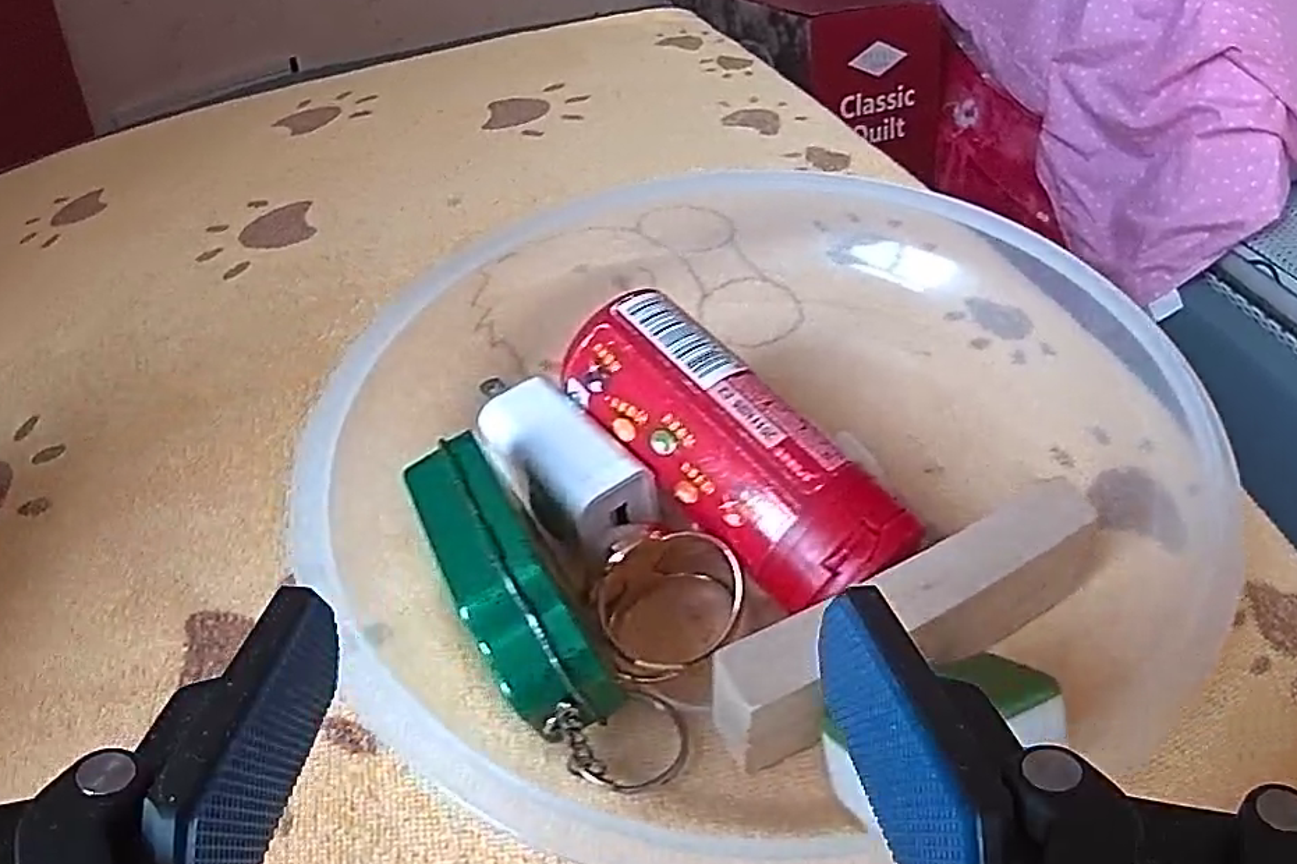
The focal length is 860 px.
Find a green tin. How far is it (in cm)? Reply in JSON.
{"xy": [503, 591], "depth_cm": 15.1}
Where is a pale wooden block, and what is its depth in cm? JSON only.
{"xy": [942, 591], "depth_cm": 15.0}
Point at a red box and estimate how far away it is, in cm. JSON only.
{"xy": [872, 75], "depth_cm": 128.4}
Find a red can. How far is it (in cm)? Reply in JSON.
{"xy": [726, 445], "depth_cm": 17.8}
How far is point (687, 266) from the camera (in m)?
0.300
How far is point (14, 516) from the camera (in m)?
0.236
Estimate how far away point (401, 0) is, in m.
1.555
